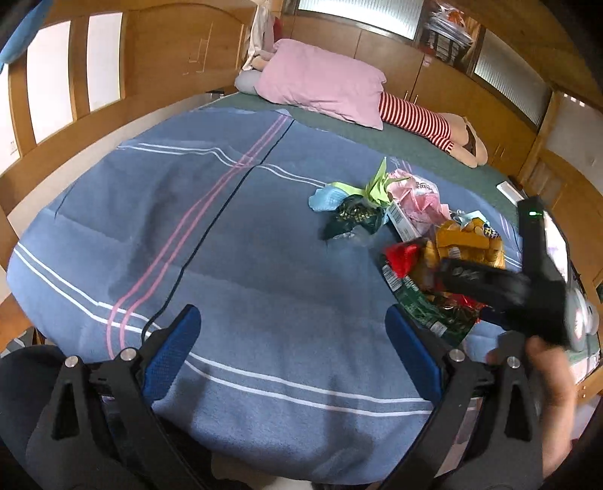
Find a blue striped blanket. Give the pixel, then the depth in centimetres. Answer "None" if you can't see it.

column 245, row 264, 23.7 cm

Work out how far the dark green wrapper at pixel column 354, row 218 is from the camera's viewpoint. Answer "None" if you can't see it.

Approx. 25.6 cm.

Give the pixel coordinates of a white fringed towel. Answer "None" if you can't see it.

None

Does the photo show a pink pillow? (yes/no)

Yes.

